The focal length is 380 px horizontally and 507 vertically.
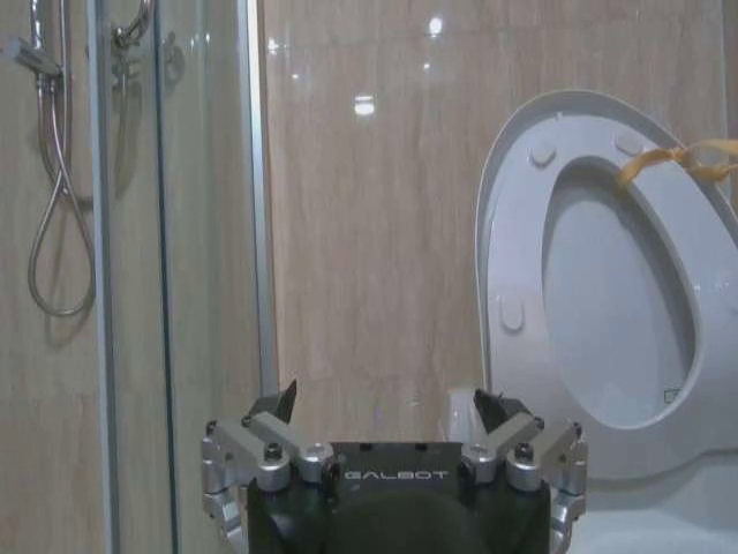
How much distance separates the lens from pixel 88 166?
917 millimetres

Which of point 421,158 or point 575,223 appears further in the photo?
point 421,158

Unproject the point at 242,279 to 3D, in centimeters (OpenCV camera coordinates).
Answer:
(-28.2, -0.7, 81.9)

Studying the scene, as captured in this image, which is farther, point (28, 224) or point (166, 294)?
point (28, 224)

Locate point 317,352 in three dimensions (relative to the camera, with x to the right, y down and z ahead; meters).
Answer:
(-0.125, 0.120, 0.871)

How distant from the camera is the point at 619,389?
56.3 cm

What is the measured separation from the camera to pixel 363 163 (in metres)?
0.892

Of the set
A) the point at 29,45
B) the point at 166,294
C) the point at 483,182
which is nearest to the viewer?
the point at 166,294

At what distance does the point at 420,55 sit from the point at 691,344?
0.694 m

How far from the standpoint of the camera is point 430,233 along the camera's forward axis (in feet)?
2.887

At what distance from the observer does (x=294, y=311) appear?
2.881 ft

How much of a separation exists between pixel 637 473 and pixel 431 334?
1.461 feet

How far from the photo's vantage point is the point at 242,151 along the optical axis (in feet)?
2.760

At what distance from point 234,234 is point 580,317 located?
0.661 metres

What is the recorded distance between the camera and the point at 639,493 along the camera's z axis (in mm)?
510

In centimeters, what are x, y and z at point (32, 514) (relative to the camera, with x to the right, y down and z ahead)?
(-81.5, 41.5, 90.2)

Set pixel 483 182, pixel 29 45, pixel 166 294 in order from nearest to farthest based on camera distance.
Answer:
pixel 166 294, pixel 483 182, pixel 29 45

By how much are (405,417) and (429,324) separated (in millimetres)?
168

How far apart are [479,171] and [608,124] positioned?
12.23 inches

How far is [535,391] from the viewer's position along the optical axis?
19.32 inches

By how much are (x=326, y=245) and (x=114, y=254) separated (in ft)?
1.643

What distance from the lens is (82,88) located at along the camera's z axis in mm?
915

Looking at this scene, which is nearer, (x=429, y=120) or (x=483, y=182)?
(x=483, y=182)
